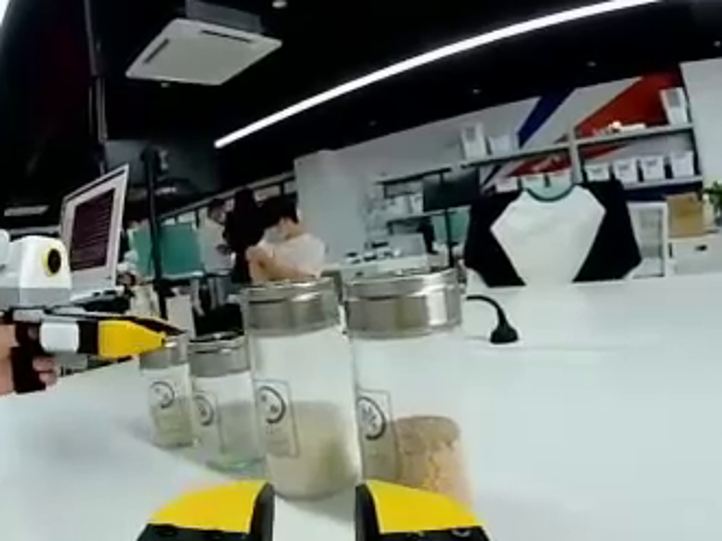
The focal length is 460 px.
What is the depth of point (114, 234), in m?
0.849
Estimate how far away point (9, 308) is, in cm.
33.1
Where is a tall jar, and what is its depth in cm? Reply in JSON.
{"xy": [408, 315], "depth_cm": 19.1}
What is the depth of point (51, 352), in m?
0.326
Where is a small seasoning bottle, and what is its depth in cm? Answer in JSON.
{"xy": [160, 365], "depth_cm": 33.6}
